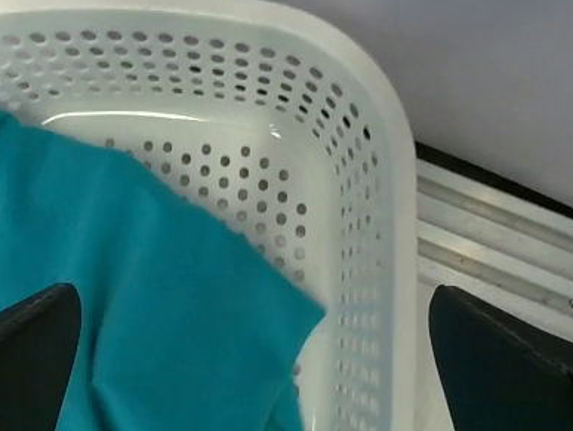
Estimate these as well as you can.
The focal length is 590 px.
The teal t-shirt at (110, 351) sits 0.27 metres from the camera.
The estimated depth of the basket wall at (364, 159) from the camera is 0.26 metres.
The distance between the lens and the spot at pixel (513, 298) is 0.32 metres.
